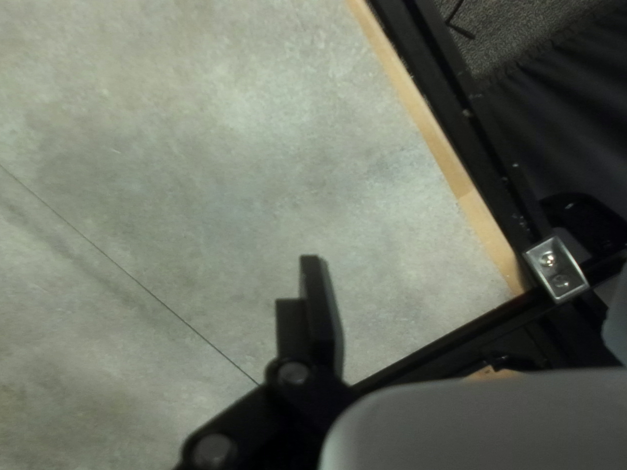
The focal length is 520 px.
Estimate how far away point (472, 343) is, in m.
0.303
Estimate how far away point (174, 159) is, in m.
0.244
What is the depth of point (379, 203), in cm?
26.2
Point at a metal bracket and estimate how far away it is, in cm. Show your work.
Location: (554, 267)
Opposite edges: (539, 242), (573, 296)
Span in the image = √((573 − 539)² + (296 − 242)²) = 64 px
Physical span ≈ 3.4 cm
Depth = focal length × physical span / span in the image = 520 × 3.4 / 64 = 27.6 cm
